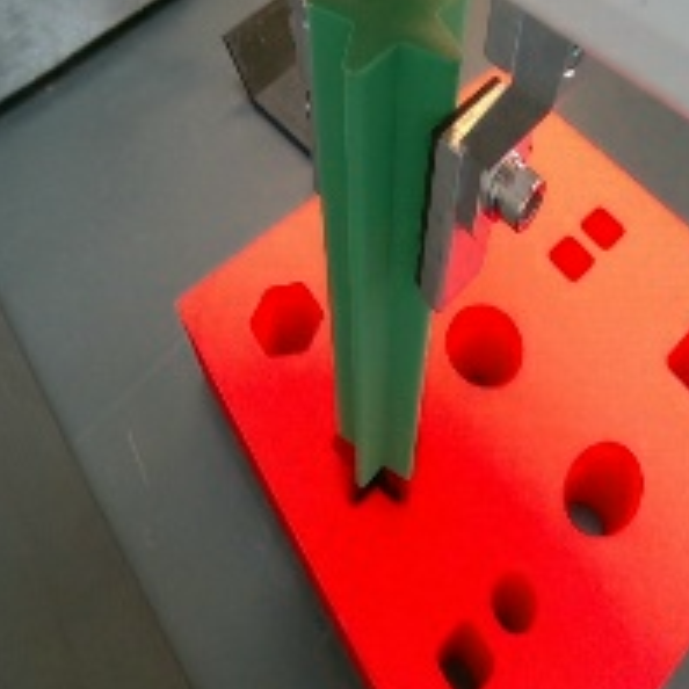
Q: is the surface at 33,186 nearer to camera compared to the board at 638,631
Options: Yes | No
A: No
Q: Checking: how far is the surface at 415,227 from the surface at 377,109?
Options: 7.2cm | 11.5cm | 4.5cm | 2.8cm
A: 2.8cm
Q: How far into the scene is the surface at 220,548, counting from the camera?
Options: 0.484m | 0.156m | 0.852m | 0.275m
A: 0.275m
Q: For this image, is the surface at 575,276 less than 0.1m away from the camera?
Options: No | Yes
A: No
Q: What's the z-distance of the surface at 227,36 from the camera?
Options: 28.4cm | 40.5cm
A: 40.5cm
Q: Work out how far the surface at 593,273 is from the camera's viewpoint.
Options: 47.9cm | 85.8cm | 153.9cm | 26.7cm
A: 26.7cm
